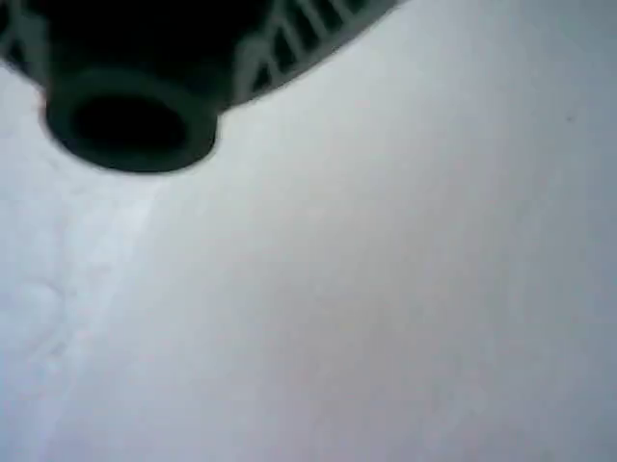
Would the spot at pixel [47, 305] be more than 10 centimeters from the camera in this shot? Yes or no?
Yes.
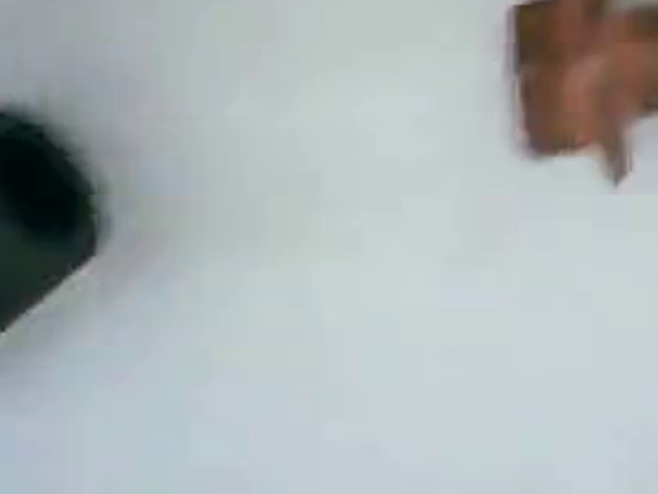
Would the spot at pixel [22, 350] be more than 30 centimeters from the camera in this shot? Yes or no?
No.
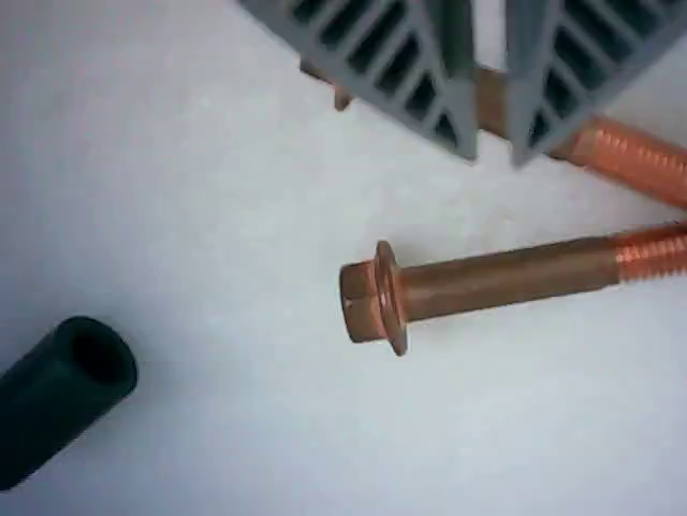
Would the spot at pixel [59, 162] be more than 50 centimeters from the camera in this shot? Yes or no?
No.
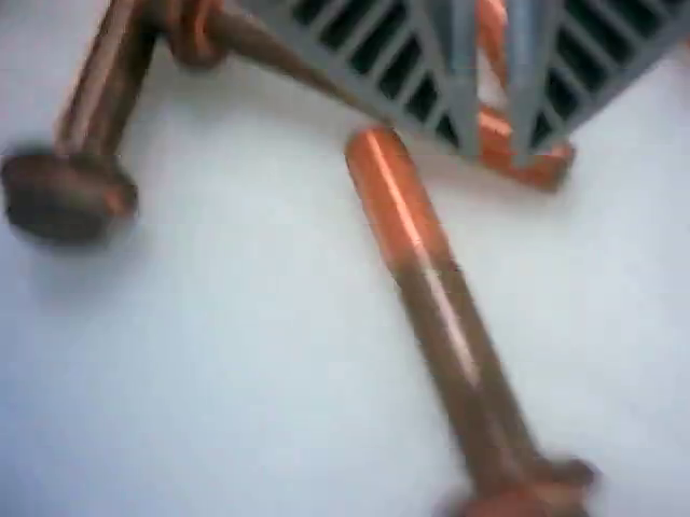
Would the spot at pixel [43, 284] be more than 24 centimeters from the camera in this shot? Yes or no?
No.
